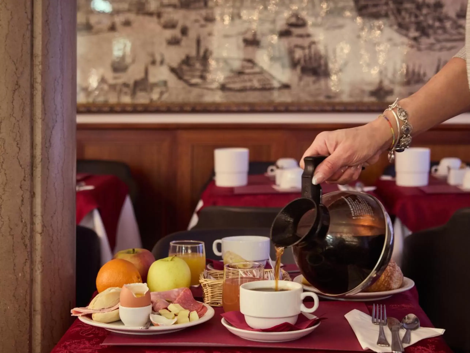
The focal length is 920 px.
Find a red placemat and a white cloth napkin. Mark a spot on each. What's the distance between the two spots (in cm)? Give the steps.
Red placemat: at (221, 334), depth: about 138.5 cm
White cloth napkin: at (373, 332), depth: about 140.2 cm
Gap across the image: about 23.0 cm
Depth gap = 140.2 - 138.5 = 1.7 cm
Total distance = sqrt(gap across the image^2 + depth gap^2) = sqrt(23.0^2 + 1.7^2) = 23.1 cm
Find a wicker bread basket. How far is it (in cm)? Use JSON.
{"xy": [217, 285], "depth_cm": 157.5}
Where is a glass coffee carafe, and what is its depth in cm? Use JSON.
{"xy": [335, 235], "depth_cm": 133.3}
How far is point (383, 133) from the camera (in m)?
1.623
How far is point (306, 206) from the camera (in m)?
1.355
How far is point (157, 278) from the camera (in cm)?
157.3
